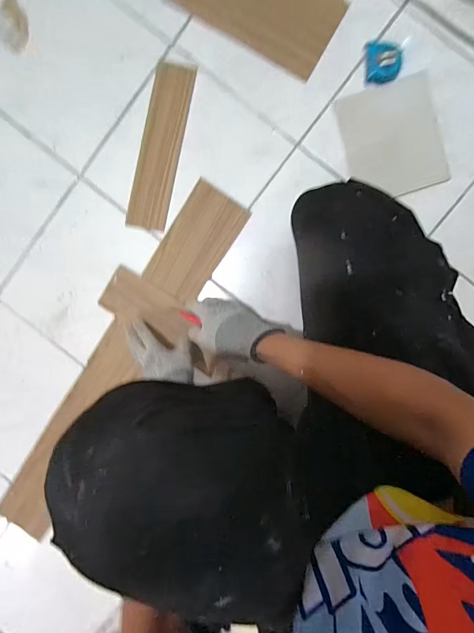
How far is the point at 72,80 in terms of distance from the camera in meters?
0.66

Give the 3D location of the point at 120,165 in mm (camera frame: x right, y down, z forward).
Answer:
(-227, -294, 665)

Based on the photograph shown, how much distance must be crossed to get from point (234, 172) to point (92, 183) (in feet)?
0.92

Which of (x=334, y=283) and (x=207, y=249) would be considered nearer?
(x=334, y=283)

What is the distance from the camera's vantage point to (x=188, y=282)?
670mm

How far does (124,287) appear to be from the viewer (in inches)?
26.70

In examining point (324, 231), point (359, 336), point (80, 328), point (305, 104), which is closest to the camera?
point (359, 336)

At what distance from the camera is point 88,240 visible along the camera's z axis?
2.225 feet

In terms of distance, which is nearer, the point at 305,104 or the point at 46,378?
the point at 305,104

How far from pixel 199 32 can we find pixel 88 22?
21.4 cm

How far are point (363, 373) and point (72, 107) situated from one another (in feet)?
2.34

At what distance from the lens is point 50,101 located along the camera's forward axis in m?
0.66

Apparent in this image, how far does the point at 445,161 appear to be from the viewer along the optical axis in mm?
631

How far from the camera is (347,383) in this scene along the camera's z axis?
41.5 centimetres

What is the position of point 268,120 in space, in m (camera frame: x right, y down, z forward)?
(0.060, -0.370, 0.646)

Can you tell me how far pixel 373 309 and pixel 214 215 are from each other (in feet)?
1.15

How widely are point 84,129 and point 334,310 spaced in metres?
0.59

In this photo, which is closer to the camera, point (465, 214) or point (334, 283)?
point (334, 283)

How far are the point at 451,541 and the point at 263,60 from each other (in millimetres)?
761

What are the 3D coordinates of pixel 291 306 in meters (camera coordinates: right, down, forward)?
(0.105, -0.019, 0.663)

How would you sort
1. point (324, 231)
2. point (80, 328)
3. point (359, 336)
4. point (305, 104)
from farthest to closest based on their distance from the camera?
point (80, 328)
point (305, 104)
point (324, 231)
point (359, 336)

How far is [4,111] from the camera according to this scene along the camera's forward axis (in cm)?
66.3

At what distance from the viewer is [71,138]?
66.4 cm
